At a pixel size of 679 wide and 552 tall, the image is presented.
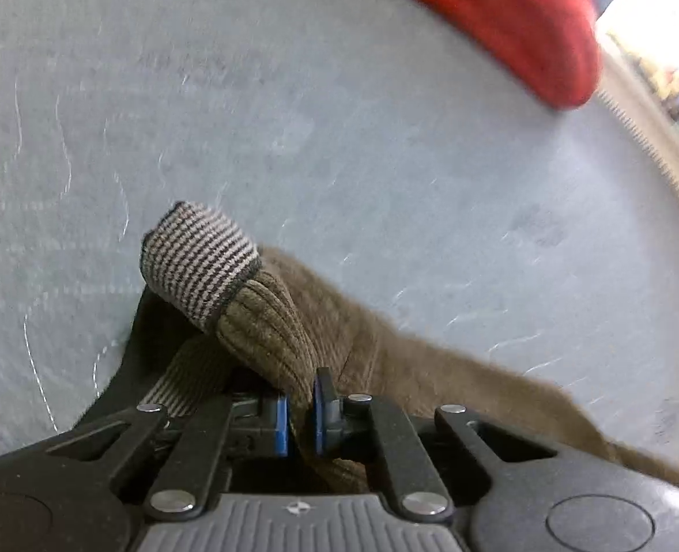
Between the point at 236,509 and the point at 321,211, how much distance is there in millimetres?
299

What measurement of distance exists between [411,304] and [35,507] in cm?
31.7

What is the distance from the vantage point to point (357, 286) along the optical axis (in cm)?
32.8

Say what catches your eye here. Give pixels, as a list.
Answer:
- brown corduroy pants [430, 378]
- grey quilted bed [257, 90]
- striped waistband [199, 263]

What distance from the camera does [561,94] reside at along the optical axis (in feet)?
2.448

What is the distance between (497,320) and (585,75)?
2.168 feet

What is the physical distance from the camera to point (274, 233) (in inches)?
12.37

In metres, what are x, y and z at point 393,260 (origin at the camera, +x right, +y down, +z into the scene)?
(0.045, -0.013, 0.361)

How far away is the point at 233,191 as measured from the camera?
31.2cm

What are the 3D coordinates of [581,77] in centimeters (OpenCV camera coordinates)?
(50.2, -40.2, 71.7)

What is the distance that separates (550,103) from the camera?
77.2cm

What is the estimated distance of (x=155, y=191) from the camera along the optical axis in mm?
281

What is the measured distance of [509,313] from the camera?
41.2 cm

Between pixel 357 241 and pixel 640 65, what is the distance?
1541 mm

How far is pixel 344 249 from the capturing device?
340mm
